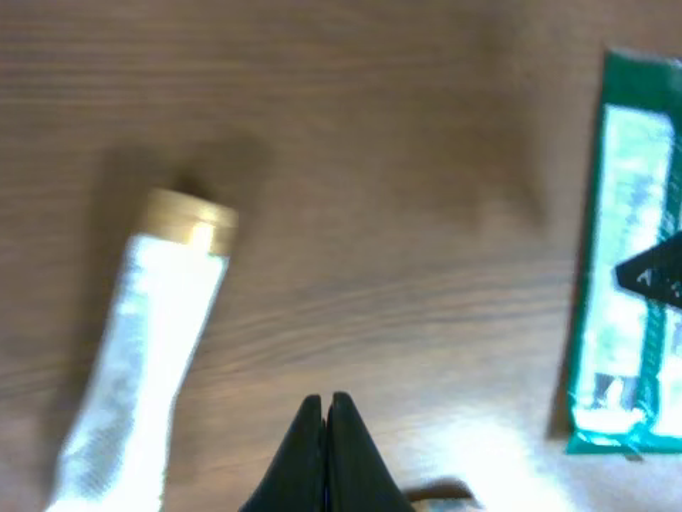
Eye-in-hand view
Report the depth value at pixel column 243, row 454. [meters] 0.29 m.
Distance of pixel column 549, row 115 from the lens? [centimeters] About 33 cm from the camera.
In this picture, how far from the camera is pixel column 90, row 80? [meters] Looks like 0.26 m.
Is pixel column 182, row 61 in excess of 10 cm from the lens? Yes
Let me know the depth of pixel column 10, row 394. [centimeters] 26 cm or so.
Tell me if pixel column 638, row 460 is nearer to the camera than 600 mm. Yes
